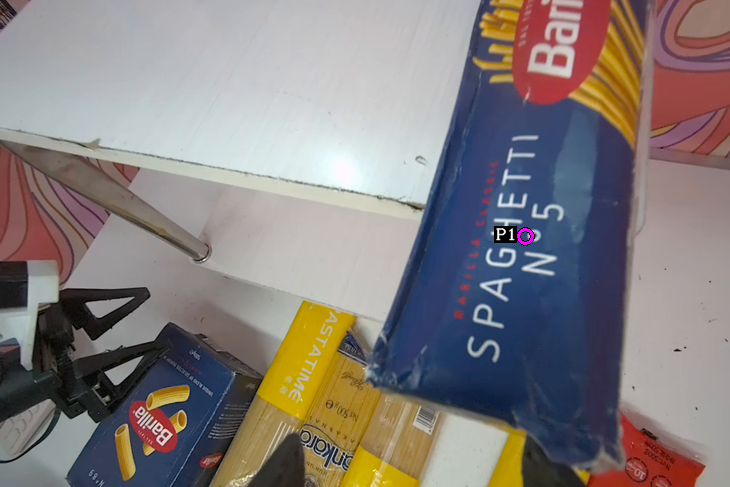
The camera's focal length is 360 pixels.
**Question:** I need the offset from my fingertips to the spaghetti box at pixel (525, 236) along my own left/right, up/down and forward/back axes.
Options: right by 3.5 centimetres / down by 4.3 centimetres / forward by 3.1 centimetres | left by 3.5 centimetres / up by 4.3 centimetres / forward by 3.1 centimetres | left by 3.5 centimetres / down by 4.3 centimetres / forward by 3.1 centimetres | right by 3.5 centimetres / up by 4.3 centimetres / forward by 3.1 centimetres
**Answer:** right by 3.5 centimetres / up by 4.3 centimetres / forward by 3.1 centimetres

